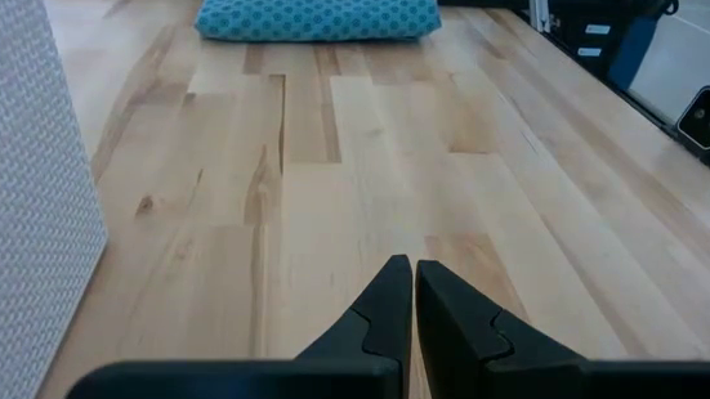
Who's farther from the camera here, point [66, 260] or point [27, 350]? Point [66, 260].
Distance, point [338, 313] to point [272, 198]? 99 mm.
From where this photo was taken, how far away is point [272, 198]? 284 mm.
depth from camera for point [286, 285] 231 mm.
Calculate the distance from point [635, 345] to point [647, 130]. 281 mm.
